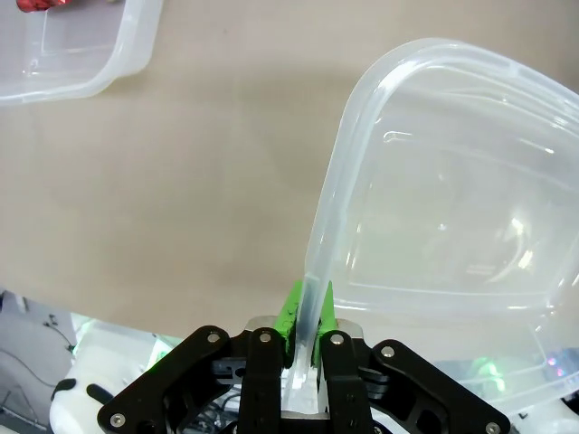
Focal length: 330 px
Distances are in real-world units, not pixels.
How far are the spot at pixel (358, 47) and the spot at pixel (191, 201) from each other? 21.3 centimeters
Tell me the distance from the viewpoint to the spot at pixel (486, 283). 28.6 centimeters
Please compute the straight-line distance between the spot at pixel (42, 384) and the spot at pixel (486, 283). 259.2 centimeters
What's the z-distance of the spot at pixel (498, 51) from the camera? 25.9 centimeters
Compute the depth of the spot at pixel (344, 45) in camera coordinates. 26.1 centimeters
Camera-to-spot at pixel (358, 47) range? 26.1 centimeters
